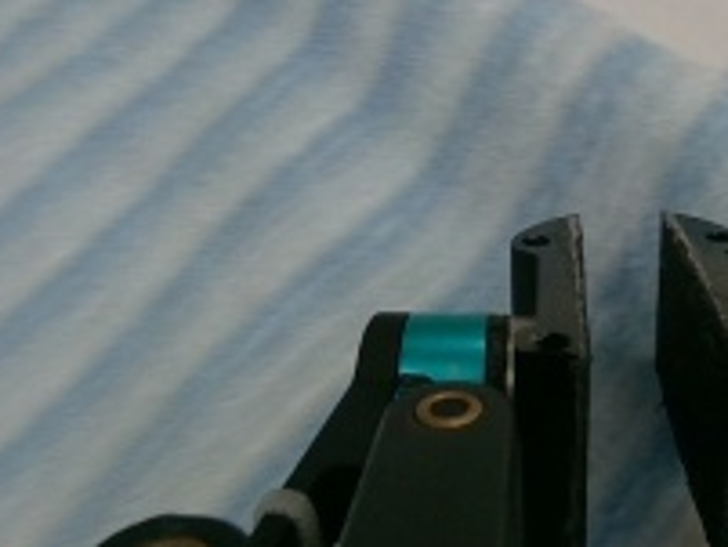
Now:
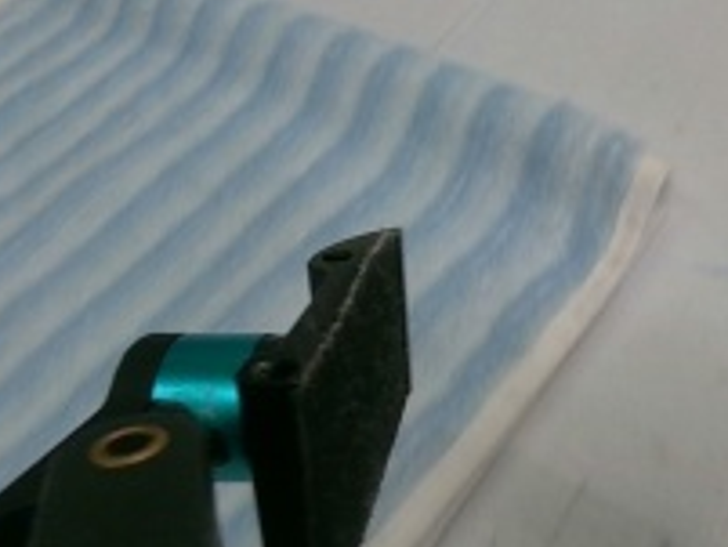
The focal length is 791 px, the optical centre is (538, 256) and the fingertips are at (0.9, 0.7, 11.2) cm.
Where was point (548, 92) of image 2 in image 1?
[705, 57]
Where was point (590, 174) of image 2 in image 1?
out of view
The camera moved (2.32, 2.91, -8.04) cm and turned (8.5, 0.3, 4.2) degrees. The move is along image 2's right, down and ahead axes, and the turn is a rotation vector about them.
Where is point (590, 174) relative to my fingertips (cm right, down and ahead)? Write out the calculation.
In image 1: out of view, so can't triangulate
Estimated depth ≈ 20.4 cm
Right of the camera = (x - centre x) · depth / focal length = (590 - 538) · 20.4 / 791 = 1.3 cm
Down from the camera = (y - centre y) · depth / focal length = (174 - 256) · 20.4 / 791 = -2.1 cm
Offset = (right, down, depth) - fingertips = (1.3, -2.1, 20.4) - (0.9, 0.7, 11.2) = (0.4, -2.8, 9.2) cm
Would closing now pinch that exact spot? no
